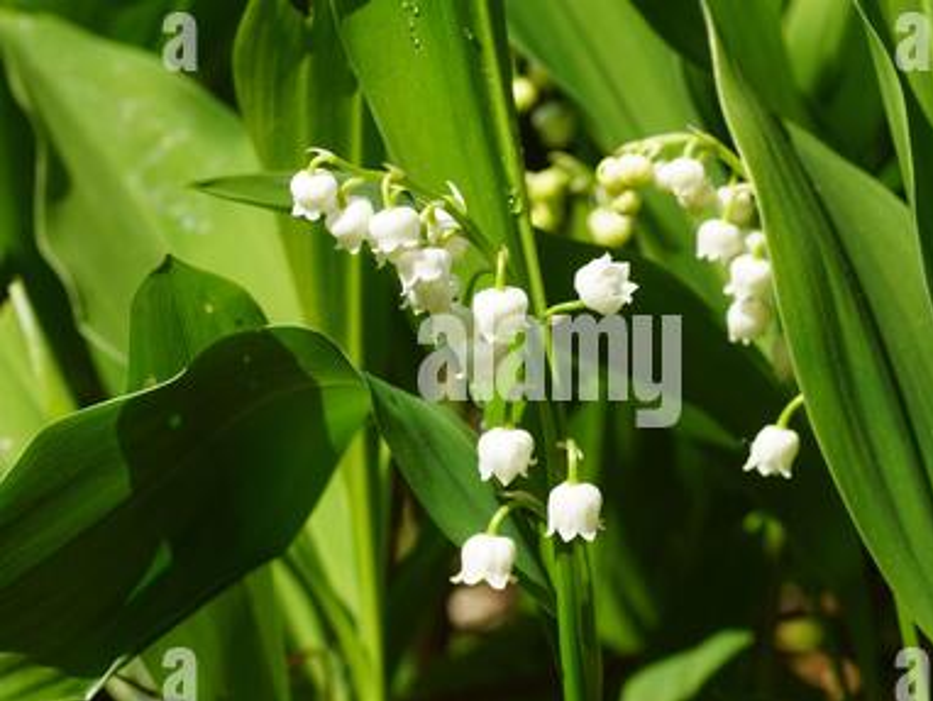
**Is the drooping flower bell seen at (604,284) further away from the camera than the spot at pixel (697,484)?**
no

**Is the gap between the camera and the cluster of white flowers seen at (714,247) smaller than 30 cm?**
no

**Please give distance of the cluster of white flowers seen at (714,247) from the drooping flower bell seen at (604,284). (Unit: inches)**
1.1 in

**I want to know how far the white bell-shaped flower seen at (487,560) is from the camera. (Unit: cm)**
34.3 cm

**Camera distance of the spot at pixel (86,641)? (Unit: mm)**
369 mm

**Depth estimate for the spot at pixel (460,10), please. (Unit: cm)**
36.3 cm

